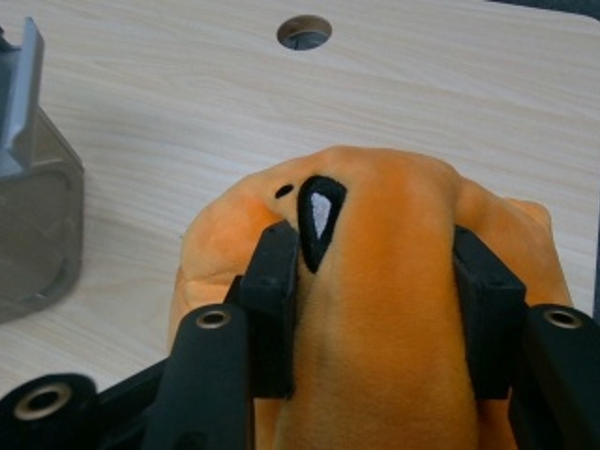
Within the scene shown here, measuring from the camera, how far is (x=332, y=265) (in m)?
0.08

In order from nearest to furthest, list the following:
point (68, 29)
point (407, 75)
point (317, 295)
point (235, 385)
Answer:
point (235, 385), point (317, 295), point (407, 75), point (68, 29)

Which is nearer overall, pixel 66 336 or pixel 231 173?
pixel 66 336

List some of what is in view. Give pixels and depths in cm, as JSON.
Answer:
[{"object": "orange plush toy", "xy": [383, 282], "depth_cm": 7.8}]

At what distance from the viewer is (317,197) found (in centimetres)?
9.5

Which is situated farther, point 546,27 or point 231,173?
point 546,27

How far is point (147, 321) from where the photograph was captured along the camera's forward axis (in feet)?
0.82

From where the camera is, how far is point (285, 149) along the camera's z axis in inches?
11.88

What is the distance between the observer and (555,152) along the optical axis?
271mm

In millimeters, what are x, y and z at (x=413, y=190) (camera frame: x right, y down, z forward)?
(25, -8, 90)

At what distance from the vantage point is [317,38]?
0.37 meters

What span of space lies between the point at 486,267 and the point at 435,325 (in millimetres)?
15

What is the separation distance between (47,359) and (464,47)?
374 mm

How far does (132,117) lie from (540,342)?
1.126 feet

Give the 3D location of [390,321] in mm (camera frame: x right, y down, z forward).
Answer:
(17, 18, 75)

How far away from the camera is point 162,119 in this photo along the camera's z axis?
334 millimetres

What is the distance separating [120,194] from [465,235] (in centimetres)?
26.9

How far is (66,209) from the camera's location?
27.4cm
